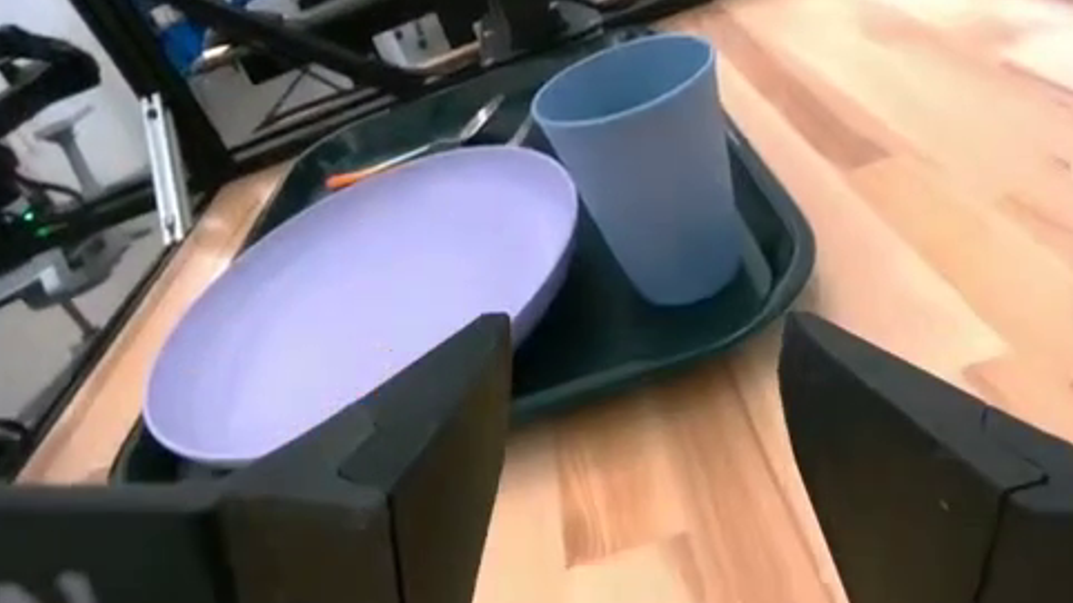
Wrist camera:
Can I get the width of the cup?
68 mm.
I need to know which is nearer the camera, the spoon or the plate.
The plate.
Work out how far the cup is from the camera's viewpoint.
280 mm.
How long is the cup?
123 mm.
